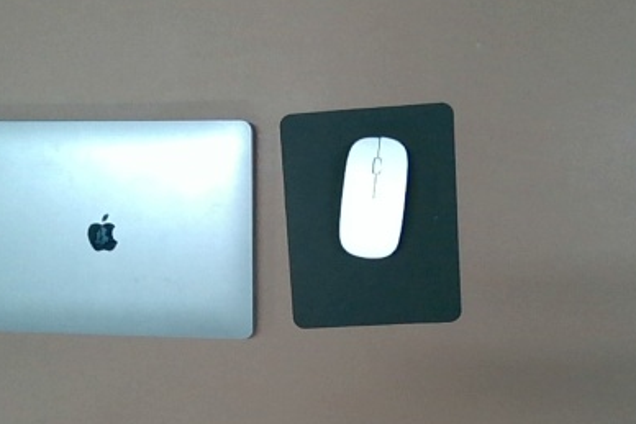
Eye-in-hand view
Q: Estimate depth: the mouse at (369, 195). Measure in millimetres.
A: 590
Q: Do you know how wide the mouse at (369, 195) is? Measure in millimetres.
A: 61
